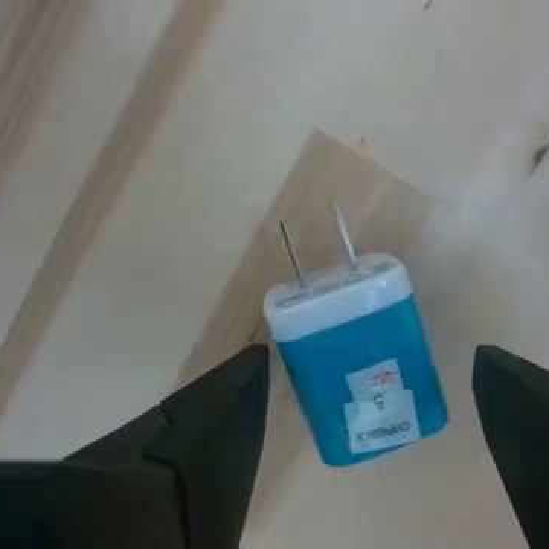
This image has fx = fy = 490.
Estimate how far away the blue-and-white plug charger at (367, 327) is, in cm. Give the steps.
Physical size ~ 3.1 cm
Edges: (281, 359), (419, 309)
Apparent size = sqrt((419 - 281)**2 + (359 - 309)**2) = 147 px
Distance = focal length * physical size / apparent size = 490 * 3.1 / 147 = 10.3 cm
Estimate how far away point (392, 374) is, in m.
0.104
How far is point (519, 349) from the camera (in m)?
0.143
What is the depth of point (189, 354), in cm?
13.4
